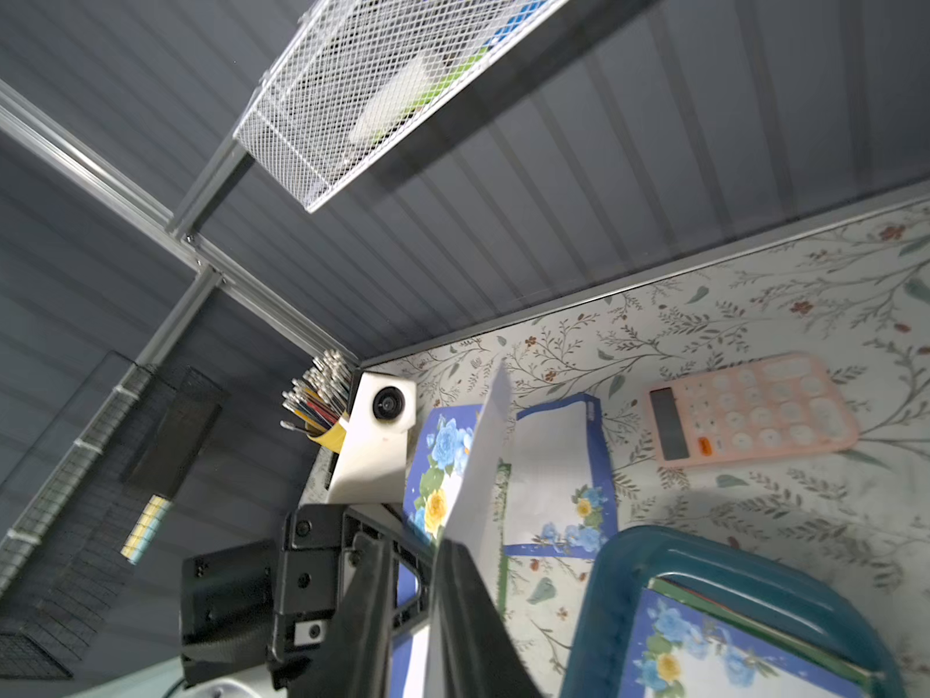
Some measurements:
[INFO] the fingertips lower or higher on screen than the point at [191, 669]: higher
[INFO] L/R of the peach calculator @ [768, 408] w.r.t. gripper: right
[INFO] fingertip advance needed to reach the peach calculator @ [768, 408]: 22.3 cm
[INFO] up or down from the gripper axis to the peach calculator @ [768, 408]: down
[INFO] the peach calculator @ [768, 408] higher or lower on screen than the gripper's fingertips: higher
